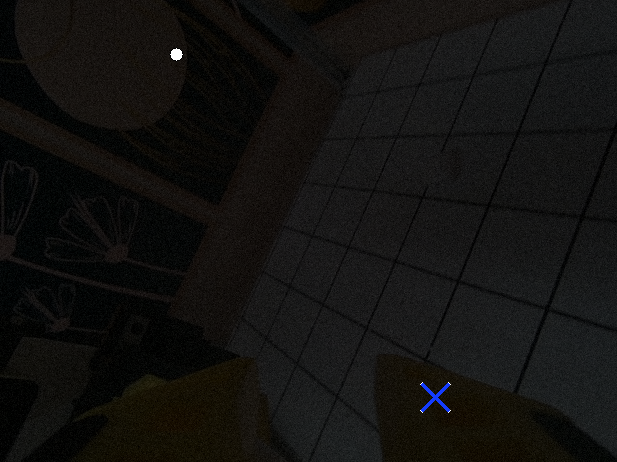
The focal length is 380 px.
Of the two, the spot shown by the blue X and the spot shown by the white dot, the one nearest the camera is the spot shown by the blue X.
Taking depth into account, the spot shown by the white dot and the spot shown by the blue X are 76.1cm apart.
